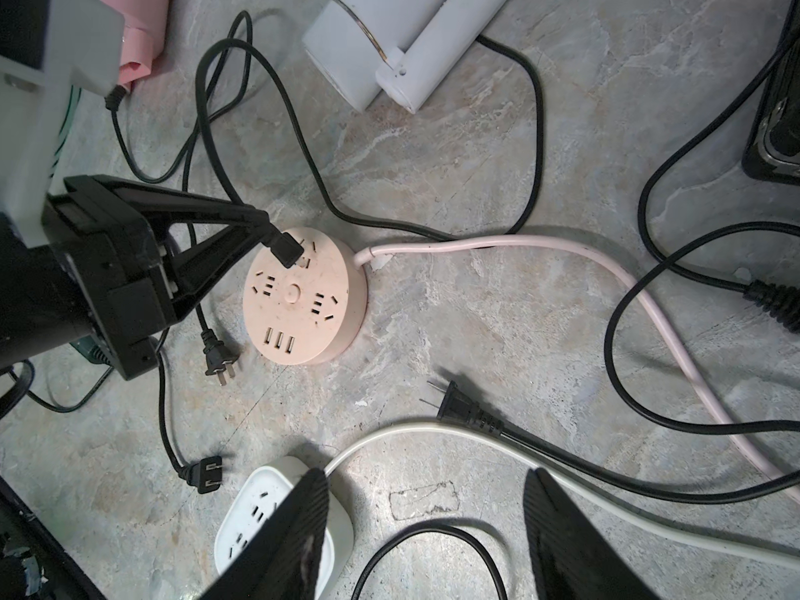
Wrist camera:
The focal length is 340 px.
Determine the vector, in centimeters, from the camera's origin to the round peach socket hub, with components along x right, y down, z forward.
(-9.2, 0.5, 27.5)
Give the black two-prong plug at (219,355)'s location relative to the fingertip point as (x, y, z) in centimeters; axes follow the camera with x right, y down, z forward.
(-19.0, 0.1, 22.4)
